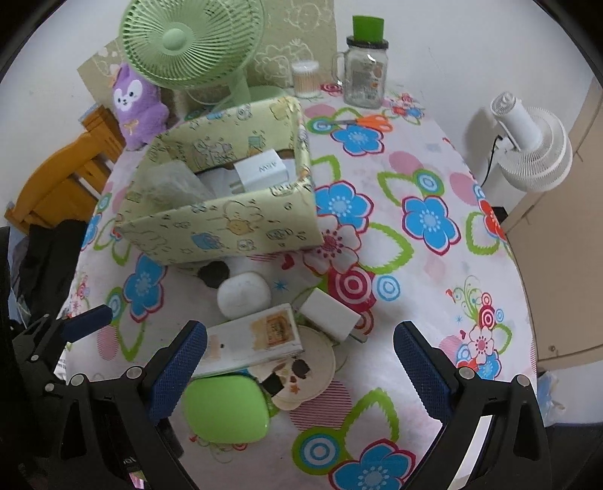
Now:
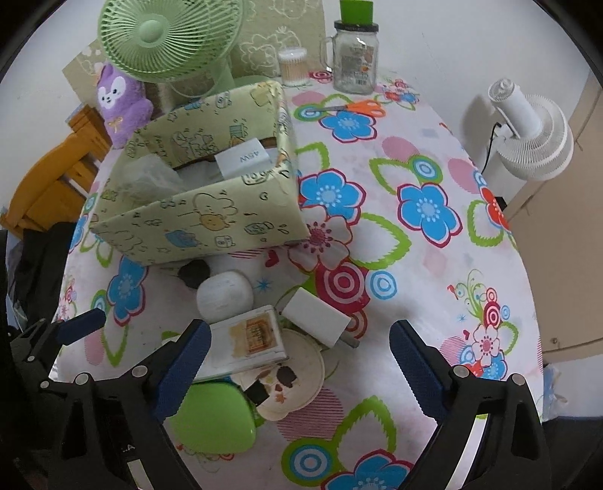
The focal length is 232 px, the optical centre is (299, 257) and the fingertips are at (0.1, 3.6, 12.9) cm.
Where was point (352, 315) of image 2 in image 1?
[361, 314]
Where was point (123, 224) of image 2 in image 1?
[151, 225]
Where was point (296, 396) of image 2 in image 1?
[309, 387]
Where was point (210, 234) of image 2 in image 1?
[234, 238]
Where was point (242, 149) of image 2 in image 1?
[261, 159]
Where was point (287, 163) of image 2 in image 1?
[309, 178]
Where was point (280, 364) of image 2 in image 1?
[295, 357]
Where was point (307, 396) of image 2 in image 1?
[319, 387]
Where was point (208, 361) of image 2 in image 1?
[227, 355]
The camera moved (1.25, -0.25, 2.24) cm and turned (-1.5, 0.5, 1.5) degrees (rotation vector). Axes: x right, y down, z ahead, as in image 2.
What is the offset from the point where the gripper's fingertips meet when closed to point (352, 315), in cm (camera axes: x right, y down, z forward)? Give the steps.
Match in image 1: (361, 314)
Lens distortion: small
Corrected for the turn = (361, 314) rotated by (1.5, -0.5, -1.5) degrees = (360, 306)
Parallax in y = 306 - 315 = -9 px, too small to triangulate
Estimated depth ≈ 19.5 cm
Right of the camera ≈ 4.6 cm
Down from the camera ≈ 5.0 cm
From the fingertips = (right, down, depth) - fingertips = (4.6, 5.0, 19.5) - (0.1, 3.6, 12.9) = (4.5, 1.4, 6.6) cm
Would the fingertips close on that exact spot? no
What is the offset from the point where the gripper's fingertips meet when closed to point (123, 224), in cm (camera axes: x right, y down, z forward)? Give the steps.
Match in image 1: (151, 225)
Lens distortion: too large to triangulate
Estimated depth ≈ 15.1 cm
Right of the camera ≈ -14.7 cm
Down from the camera ≈ -2.8 cm
From the fingertips = (right, down, depth) - fingertips = (-14.7, -2.8, 15.1) - (0.1, 3.6, 12.9) = (-14.8, -6.4, 2.2) cm
Would the fingertips close on that exact spot? no
